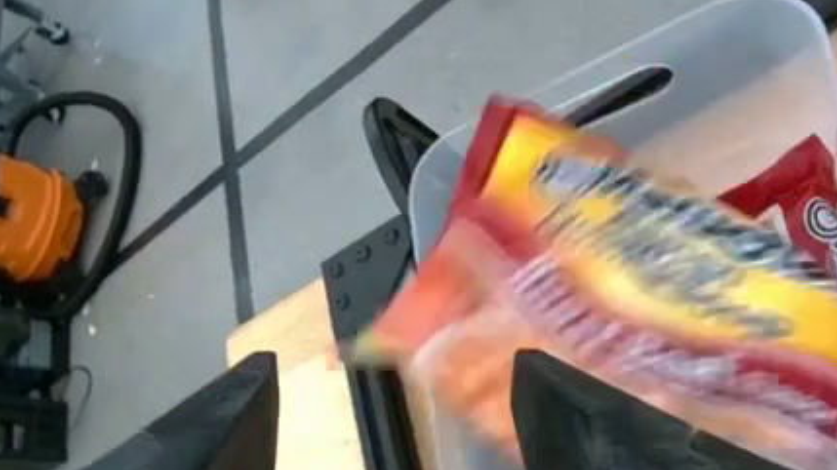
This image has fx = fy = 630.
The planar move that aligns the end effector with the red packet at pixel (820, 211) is 137mm to the right and 8mm up.
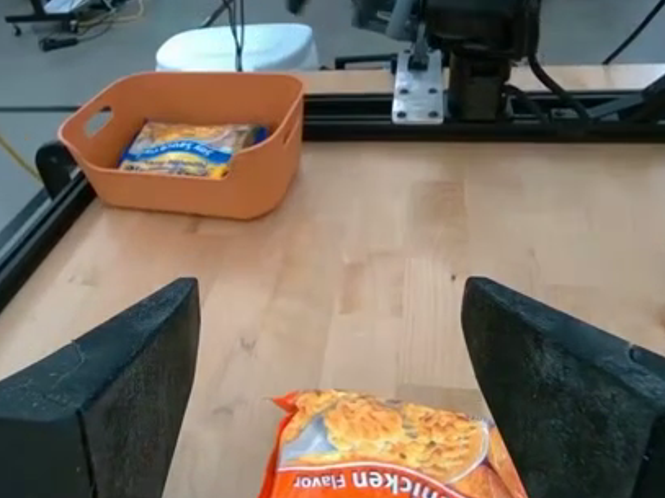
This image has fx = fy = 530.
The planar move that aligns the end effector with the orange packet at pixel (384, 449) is 35mm to the right and 134mm down.
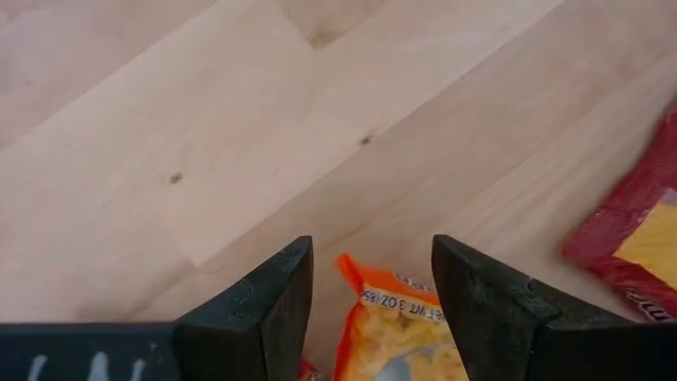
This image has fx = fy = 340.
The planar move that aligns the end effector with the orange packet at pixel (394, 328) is 8mm to the right and 26mm down.
